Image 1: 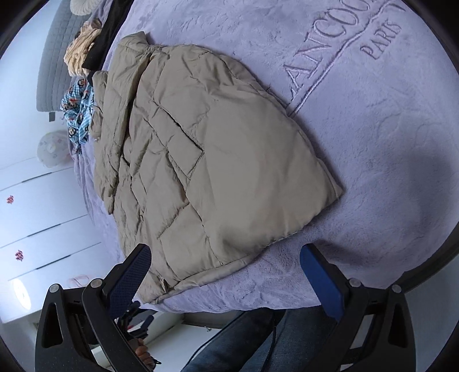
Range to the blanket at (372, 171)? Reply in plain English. The blanket at (372, 171) is at a depth of 84 millimetres.
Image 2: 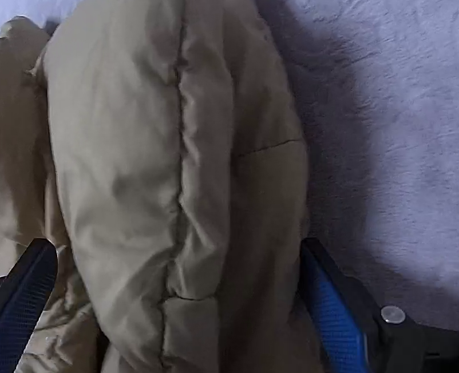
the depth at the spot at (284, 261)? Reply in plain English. The spot at (284, 261) has a depth from the camera of 106 millimetres.
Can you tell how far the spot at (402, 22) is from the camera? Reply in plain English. The z-distance from the camera to the spot at (402, 22) is 93 millimetres.
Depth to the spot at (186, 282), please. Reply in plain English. From the lens, the spot at (186, 282) is about 88 millimetres away.
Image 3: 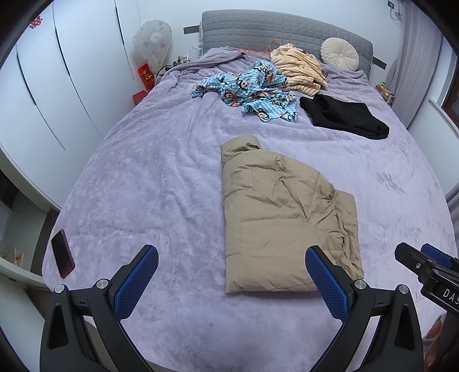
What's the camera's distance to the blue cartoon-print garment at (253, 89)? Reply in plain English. The distance between the camera and the blue cartoon-print garment at (253, 89) comes out to 658 millimetres.
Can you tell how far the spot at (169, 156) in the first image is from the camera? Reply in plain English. The spot at (169, 156) in the first image lies at roughly 180 millimetres from the camera.
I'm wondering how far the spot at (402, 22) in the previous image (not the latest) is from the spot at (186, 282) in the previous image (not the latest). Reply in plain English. As the crow flies, the spot at (186, 282) in the previous image (not the latest) to the spot at (402, 22) in the previous image (not the latest) is 101 millimetres.
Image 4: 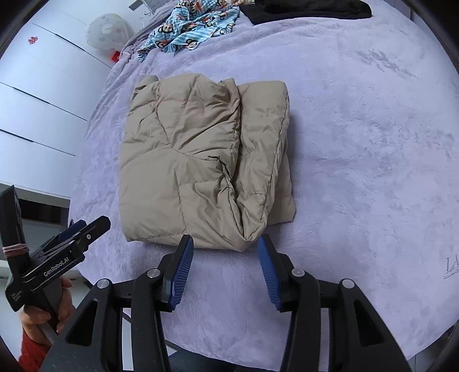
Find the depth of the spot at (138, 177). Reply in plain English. The spot at (138, 177) appears at a camera distance of 231 millimetres.
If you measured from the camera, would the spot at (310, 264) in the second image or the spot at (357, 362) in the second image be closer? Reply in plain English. Comparing how far the spot at (310, 264) in the second image and the spot at (357, 362) in the second image are from the camera, the nearer is the spot at (357, 362) in the second image.
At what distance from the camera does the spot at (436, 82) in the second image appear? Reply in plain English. The z-distance from the camera to the spot at (436, 82) in the second image is 90 millimetres.
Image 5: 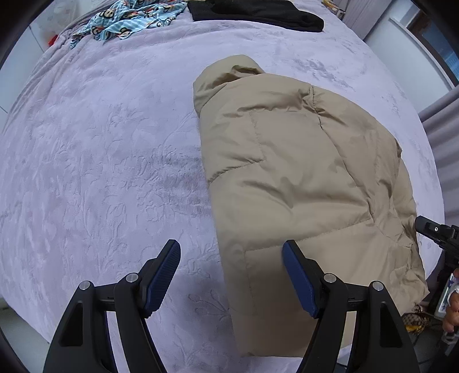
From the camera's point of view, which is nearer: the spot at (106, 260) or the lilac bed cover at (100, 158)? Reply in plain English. Of the spot at (106, 260) and the lilac bed cover at (100, 158), the camera is closer to the spot at (106, 260).
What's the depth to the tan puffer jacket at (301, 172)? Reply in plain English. The distance between the camera and the tan puffer jacket at (301, 172) comes out to 149 millimetres.
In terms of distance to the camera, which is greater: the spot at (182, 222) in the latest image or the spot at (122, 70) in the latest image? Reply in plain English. Of the spot at (182, 222) in the latest image and the spot at (122, 70) in the latest image, the more remote from the camera is the spot at (122, 70) in the latest image.
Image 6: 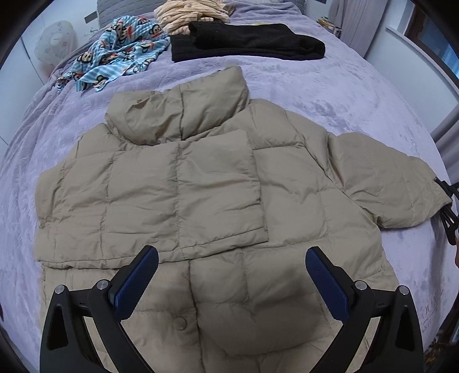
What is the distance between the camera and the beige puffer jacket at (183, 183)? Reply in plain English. The depth of the beige puffer jacket at (183, 183) is 202 millimetres.
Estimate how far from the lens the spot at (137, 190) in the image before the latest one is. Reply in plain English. The distance between the lens and the spot at (137, 190) in the image before the latest one is 224 millimetres.
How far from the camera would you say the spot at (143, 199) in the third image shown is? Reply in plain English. The depth of the spot at (143, 199) in the third image shown is 459 millimetres.
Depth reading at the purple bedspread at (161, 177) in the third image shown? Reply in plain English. The distance between the lens and the purple bedspread at (161, 177) in the third image shown is 494 millimetres.
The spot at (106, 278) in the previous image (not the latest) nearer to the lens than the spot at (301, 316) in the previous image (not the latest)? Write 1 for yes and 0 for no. 0
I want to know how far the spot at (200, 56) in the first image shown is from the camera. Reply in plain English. Relative to the camera, the spot at (200, 56) in the first image shown sits at a depth of 131 millimetres.
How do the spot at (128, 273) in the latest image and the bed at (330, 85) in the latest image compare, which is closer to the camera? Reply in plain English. Of the spot at (128, 273) in the latest image and the bed at (330, 85) in the latest image, the shallower in depth is the spot at (128, 273) in the latest image.
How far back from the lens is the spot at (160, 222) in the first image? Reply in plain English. The camera is separated from the spot at (160, 222) in the first image by 209 millimetres.
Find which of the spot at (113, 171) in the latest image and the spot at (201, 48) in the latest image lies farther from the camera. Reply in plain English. For the spot at (113, 171) in the latest image versus the spot at (201, 48) in the latest image, the deeper object is the spot at (201, 48) in the latest image.
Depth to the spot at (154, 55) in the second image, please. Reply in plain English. Along the camera's viewing axis, the spot at (154, 55) in the second image is 82 millimetres out.
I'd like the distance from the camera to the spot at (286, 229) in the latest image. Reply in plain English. The spot at (286, 229) in the latest image has a depth from the camera of 184 millimetres.
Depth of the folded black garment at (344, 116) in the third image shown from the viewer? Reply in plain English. The distance between the camera and the folded black garment at (344, 116) in the third image shown comes out to 634 millimetres.
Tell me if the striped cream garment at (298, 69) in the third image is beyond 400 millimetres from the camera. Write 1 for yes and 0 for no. 1
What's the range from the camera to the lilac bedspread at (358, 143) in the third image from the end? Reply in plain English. The z-distance from the camera to the lilac bedspread at (358, 143) in the third image from the end is 212 millimetres.
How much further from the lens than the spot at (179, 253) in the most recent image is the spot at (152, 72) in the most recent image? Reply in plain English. Along the optical axis, the spot at (152, 72) in the most recent image is offset behind the spot at (179, 253) in the most recent image by 139 millimetres.
